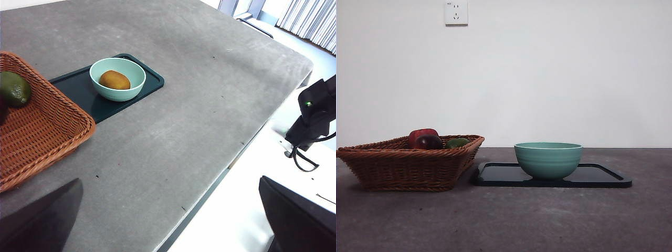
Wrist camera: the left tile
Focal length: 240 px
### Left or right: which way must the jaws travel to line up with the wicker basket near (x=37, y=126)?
left

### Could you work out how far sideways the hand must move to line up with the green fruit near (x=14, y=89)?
0.286 m to the left

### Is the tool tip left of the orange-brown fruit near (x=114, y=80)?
no

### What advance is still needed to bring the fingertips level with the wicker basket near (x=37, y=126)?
0.311 m

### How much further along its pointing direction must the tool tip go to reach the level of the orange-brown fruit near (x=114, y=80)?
0.425 m

